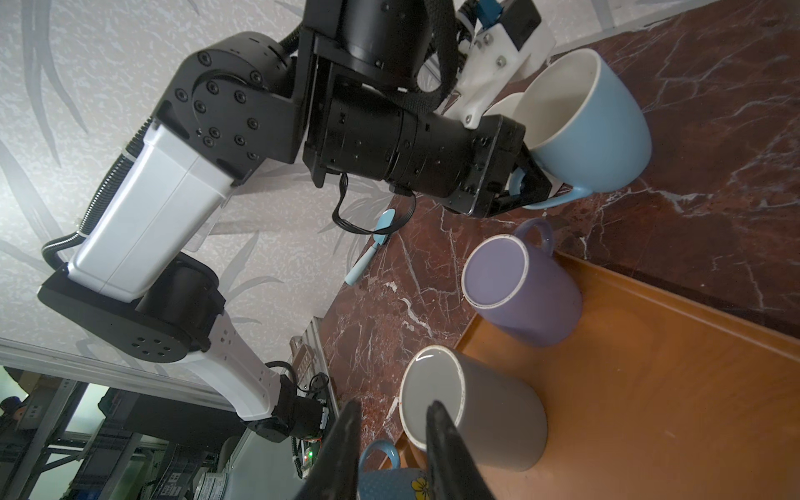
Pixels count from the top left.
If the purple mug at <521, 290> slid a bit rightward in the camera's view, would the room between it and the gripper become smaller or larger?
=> Larger
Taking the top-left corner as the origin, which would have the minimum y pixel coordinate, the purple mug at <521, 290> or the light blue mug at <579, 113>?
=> The light blue mug
